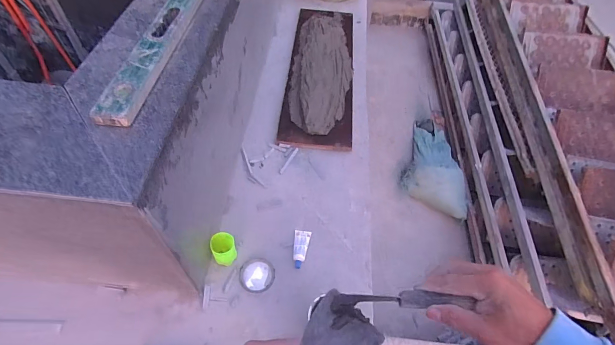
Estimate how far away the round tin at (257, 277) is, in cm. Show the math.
Opposite edges: (239, 275), (275, 275)
Real size ~ 9.2 cm
Size in pixels = 275 - 239 = 36 px
Focal length ~ 330 px
Depth = focal length * real size / size in pixels = 330 * 9.2 / 36 = 84.3 cm
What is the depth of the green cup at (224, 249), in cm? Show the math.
Opposite edges: (223, 231), (223, 265)
Real size ~ 8.3 cm
Size in pixels = 265 - 231 = 34 px
Depth = focal length * real size / size in pixels = 330 * 8.3 / 34 = 80.6 cm
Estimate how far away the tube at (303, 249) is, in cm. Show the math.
Opposite edges: (302, 230), (299, 268)
Real size ~ 10.4 cm
Size in pixels = sqrt((302 - 299)**2 + (268 - 230)**2) = 38 px
Depth = focal length * real size / size in pixels = 330 * 10.4 / 38 = 90.3 cm
